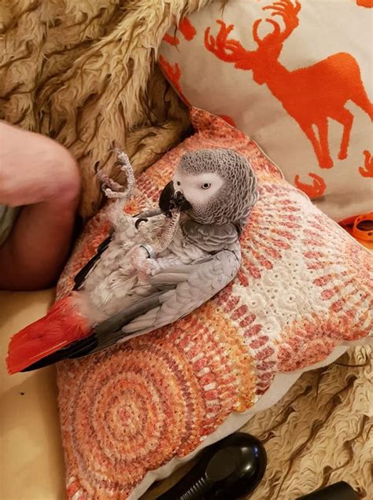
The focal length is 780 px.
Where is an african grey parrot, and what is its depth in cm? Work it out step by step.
Location: (149, 262)
Opposite edges: (12, 373), (250, 167)
Size in pixels = sqrt((250 - 12)**2 + (373 - 167)**2) = 315 px
Actual size ~ 31.0 cm
Depth = focal length * actual size / size in pixels = 780 * 31.0 / 315 = 76.8 cm
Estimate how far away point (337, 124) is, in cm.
93.2
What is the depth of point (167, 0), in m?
0.88
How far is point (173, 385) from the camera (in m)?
0.79
